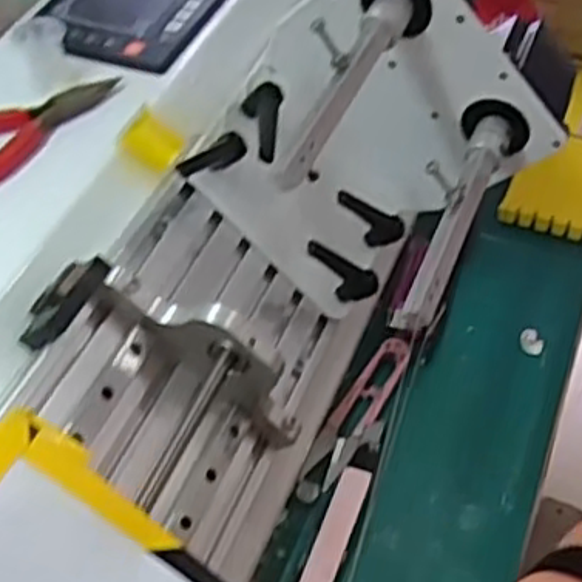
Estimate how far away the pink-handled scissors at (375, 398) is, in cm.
50.7
